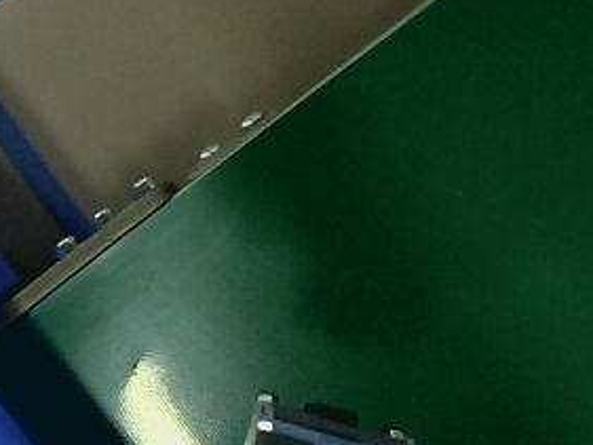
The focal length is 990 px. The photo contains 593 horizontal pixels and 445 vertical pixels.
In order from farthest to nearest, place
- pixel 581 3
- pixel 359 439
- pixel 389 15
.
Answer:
pixel 389 15, pixel 581 3, pixel 359 439

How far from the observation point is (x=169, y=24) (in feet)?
1.098

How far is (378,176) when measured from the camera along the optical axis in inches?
10.94

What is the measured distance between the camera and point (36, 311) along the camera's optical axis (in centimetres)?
28.2

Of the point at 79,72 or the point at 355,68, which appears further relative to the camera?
the point at 79,72

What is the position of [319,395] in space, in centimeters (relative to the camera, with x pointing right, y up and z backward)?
(0.7, -5.0, -28.5)

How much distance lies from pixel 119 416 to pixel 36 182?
0.327 feet

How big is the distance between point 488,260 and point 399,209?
0.093ft

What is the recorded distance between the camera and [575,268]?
0.275m

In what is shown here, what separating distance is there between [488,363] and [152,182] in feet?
0.428

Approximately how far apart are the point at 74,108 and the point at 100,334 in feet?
0.309

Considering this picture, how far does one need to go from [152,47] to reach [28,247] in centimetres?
8.4

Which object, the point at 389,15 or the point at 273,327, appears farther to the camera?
the point at 389,15

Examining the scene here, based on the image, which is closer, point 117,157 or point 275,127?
point 275,127

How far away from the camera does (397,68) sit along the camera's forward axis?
10.80 inches

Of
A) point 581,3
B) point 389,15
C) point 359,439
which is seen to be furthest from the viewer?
point 389,15

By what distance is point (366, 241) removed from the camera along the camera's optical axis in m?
0.280

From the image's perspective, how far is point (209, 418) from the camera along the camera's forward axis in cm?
28.5

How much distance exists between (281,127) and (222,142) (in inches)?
2.49

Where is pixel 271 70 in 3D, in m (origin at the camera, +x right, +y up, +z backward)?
(-0.009, 0.051, -0.334)

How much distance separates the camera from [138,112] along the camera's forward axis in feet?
1.113

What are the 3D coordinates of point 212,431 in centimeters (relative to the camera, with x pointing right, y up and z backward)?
(-2.5, -6.1, -28.5)

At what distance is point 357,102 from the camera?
276mm
